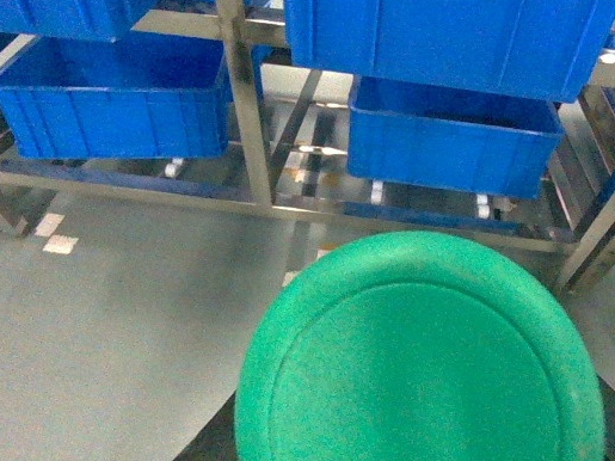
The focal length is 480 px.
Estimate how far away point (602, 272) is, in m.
1.09
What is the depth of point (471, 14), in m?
0.47
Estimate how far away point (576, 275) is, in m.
1.13
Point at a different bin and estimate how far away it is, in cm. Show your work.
Pixel: (430, 136)
Opposite edges: (350, 125), (551, 151)
Span in the image = √((551 - 350)² + (151 - 125)²) = 203 px
True span ≈ 40.7 cm
Depth = focal length × true span / span in the image = 480 × 40.7 / 203 = 96.2 cm
